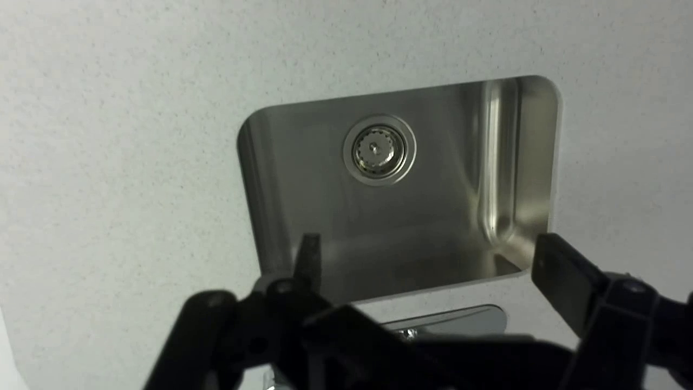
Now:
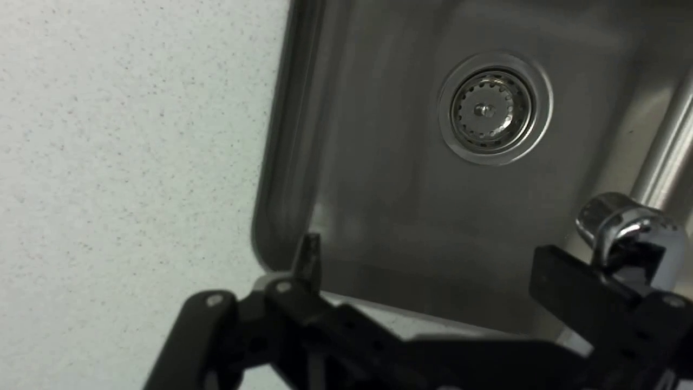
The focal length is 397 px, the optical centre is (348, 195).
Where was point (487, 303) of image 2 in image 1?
[416, 268]
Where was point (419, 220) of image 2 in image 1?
[360, 230]
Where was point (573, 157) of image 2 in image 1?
[438, 158]
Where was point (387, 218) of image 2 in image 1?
[340, 236]
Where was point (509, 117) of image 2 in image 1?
[390, 148]
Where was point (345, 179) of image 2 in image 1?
[304, 223]
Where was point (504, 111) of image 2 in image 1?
[387, 147]
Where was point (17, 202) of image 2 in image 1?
[125, 328]
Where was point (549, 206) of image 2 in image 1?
[435, 192]
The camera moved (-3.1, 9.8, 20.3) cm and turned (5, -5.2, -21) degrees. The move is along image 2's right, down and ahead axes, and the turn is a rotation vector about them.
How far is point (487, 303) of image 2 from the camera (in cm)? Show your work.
Match in image 1: (416, 268)
Lens distortion: small
Without the rotation = (416, 268) rotated by (-5, 5.2, 21) degrees = (416, 332)
Disparity in x = 416 − 487 = -71 px
Pixels from centre = 416 − 348 = 68 px
Depth = (focal length × move right − pixels from centre × move ahead) ÷ disparity = (397 × (-3.1) − 68 × 20.3) ÷ (-71) = (-1230.7 − 1380.4) ÷ (-71) = -2611.1 ÷ (-71) = 36.8 cm
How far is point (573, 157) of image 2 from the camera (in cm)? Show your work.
Match in image 1: (438, 158)
Lens distortion: small
Without the rotation = (438, 158) rotated by (-5, 5.2, 21) degrees = (477, 234)
Disparity in x = 477 − 573 = -96 px
Pixels from centre = 477 − 348 = 129 px
Depth = (focal length × move right − pixels from centre × move ahead) ÷ disparity = (397 × (-3.1) − 129 × 20.3) ÷ (-96) = (-1230.7 − 2618.7) ÷ (-96) = -3849.4 ÷ (-96) = 40.1 cm
